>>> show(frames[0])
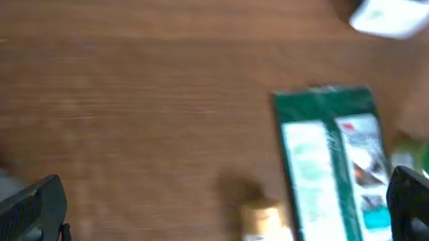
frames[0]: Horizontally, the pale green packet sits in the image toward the right.
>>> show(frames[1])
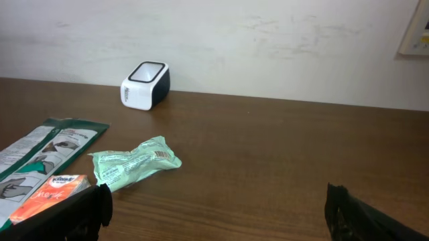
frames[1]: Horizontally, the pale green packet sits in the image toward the left.
